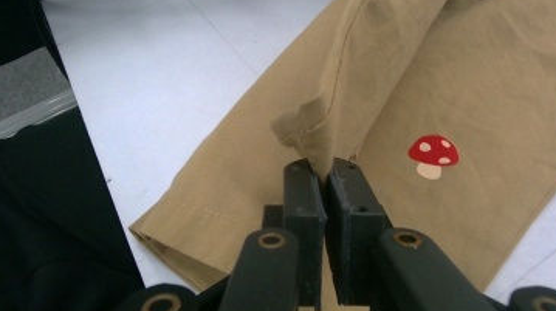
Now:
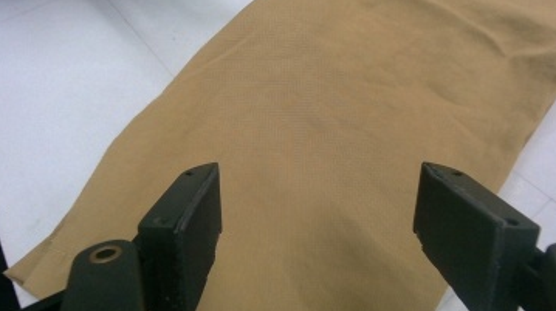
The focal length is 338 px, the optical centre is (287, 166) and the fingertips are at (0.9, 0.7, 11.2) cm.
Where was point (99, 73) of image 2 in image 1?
[191, 70]
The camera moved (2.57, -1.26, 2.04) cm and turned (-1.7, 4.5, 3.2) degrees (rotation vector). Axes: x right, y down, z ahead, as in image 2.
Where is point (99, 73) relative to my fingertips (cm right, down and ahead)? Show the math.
Match in image 1: (191, 70)
Lens distortion: small
With the camera's turn undone = (191, 70) rotated by (1.7, -4.5, -3.2) degrees = (155, 63)
Shift in x = 155 − 99 = 56 px
Pixels from centre = 155 − 287 = -132 px
Depth = (focal length × move right − pixels from centre × move ahead) ÷ shift = (338 × 2.57 − (-132) × 2.04) ÷ 56 = (868.66 − (-269.28)) ÷ 56 = 1137.94 ÷ 56 = 20.3 cm
Right of the camera = (x − centre x) × depth ÷ focal length = (99 − 287) × 20.3 ÷ 338 = -11.3 cm
Down from the camera = (y − centre y) × depth ÷ focal length = (73 − 166) × 20.3 ÷ 338 = -5.6 cm
From the fingertips = (right, down, depth) − fingertips = (-11.3, -5.6, 20.3) − (0.9, 0.7, 11.2) = (-12.2, -6.3, 9.1) cm
Between the fingers? no
